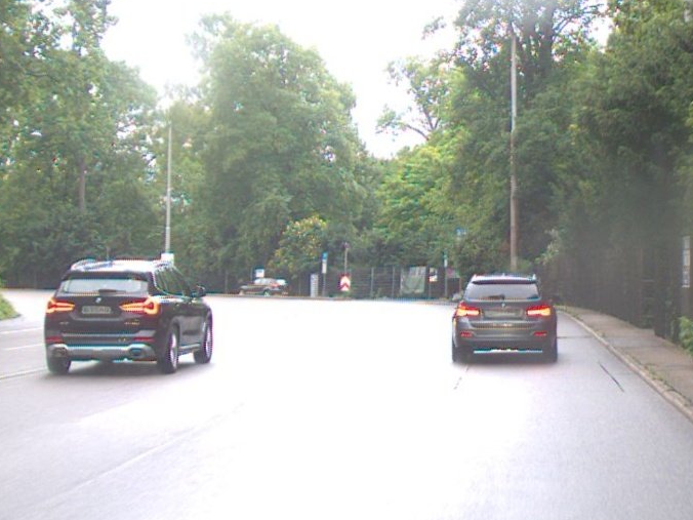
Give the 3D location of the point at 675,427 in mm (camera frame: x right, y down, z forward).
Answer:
(3174, 1547, 15782)

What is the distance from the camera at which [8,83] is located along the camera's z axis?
194 feet

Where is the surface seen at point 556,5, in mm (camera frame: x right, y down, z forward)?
(9702, -11236, 76129)

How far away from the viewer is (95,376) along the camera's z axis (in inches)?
961

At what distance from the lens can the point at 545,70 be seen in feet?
260

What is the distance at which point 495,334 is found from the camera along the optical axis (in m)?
26.8

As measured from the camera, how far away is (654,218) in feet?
105

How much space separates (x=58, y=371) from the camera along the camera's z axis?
25207 mm

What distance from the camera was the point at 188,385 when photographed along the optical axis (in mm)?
22983

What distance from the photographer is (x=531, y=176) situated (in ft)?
255

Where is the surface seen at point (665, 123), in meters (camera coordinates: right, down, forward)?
(6.03, -2.48, 30.93)

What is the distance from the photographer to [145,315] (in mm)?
24350

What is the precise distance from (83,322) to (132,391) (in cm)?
323
